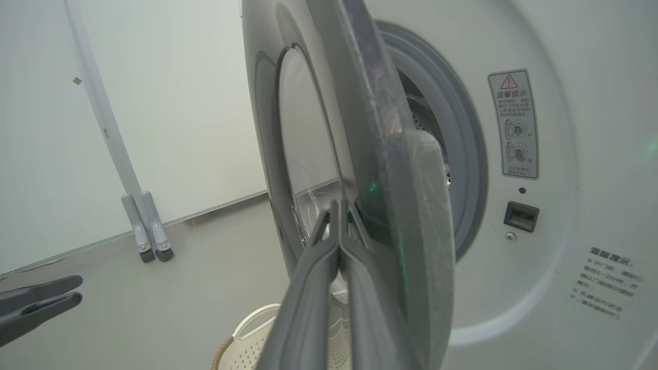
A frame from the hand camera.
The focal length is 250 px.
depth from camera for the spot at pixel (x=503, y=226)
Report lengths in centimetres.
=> About 22 cm.
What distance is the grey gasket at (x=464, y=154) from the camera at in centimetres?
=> About 22 cm.
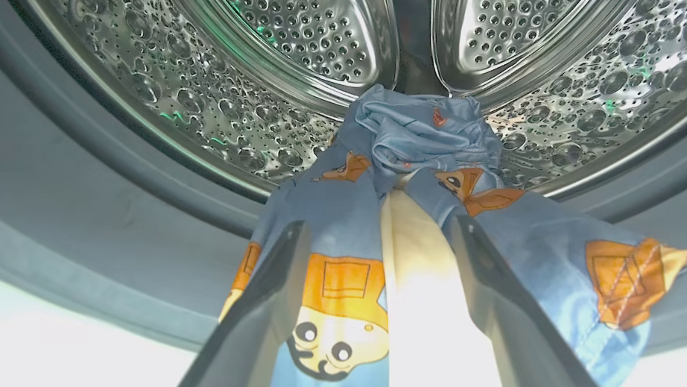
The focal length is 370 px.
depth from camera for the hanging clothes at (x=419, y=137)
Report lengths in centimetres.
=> About 23 cm.
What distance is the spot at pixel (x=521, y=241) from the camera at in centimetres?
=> About 16 cm.
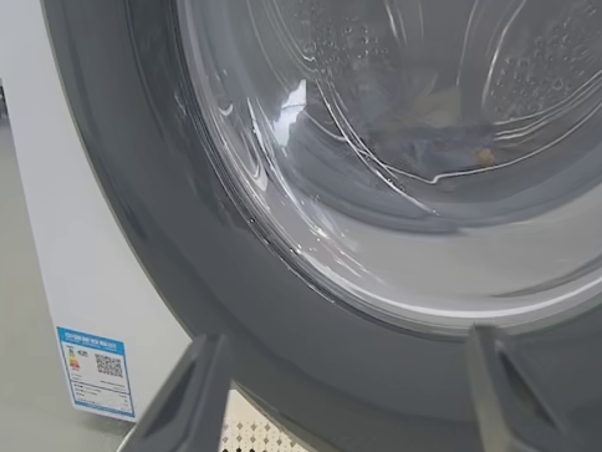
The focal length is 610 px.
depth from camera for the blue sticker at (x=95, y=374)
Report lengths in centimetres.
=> About 57 cm.
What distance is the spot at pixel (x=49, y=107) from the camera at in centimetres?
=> About 43 cm.
